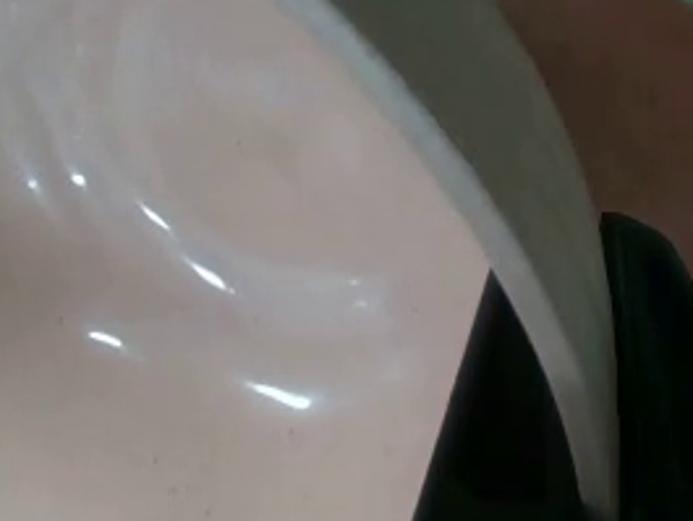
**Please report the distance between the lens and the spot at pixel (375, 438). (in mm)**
Seen from the camera, the spot at pixel (375, 438) lies at a depth of 151 millimetres.

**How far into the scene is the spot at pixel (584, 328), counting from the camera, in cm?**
From where the picture was taken, the spot at pixel (584, 328) is about 7.6 centimetres away.

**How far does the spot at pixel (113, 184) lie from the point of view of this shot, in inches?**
The distance from the camera to the spot at pixel (113, 184) is 6.3 inches.

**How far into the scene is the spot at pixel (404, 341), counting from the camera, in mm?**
Along the camera's viewing axis, the spot at pixel (404, 341) is 147 millimetres out.

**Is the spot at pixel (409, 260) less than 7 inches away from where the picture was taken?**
Yes

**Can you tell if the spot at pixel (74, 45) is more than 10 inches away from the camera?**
No

